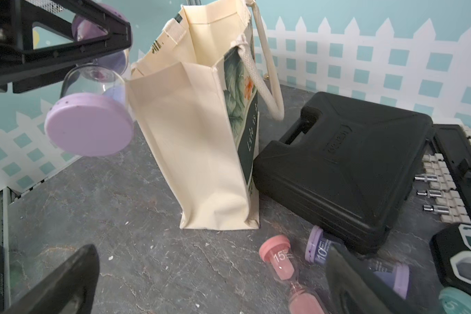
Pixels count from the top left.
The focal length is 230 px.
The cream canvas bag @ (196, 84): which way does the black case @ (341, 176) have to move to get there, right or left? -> left
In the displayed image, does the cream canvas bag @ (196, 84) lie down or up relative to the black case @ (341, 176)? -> up
